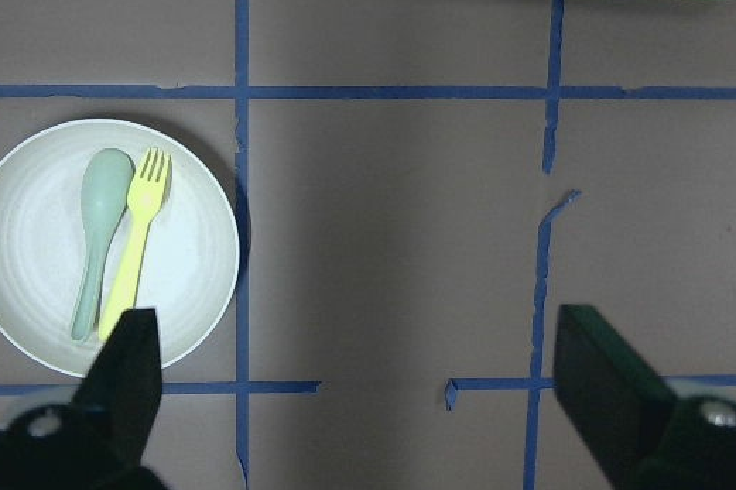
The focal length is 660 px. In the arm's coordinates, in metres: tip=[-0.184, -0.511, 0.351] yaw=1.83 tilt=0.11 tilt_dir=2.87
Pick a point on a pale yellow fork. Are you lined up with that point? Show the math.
Pale yellow fork: at (133, 242)
Where the gripper would land: (309, 163)
Error right in the image ≈ -0.132 m
Error up in the image ≈ -0.054 m
Image right, in the arm's axes = (cos(yaw), sin(yaw)) = (cos(1.83), sin(1.83)) = (-0.256, 0.967)
Image up, in the arm's axes = (-sin(yaw), cos(yaw)) = (-0.967, -0.256)
Move = error right · image right + error up · image up = -0.132 · (-0.256, 0.967) + (-0.054) · (-0.967, -0.256) = (0.086, -0.114) m
Goal = tip + move = (-0.184, -0.511) + (0.086, -0.114) = (-0.098, -0.625) m
Distance to move = √(0.086² + (-0.114)²) = 0.143 m
Lined up (within 0.02 m)? 0.143 ≥ 0.02, so no
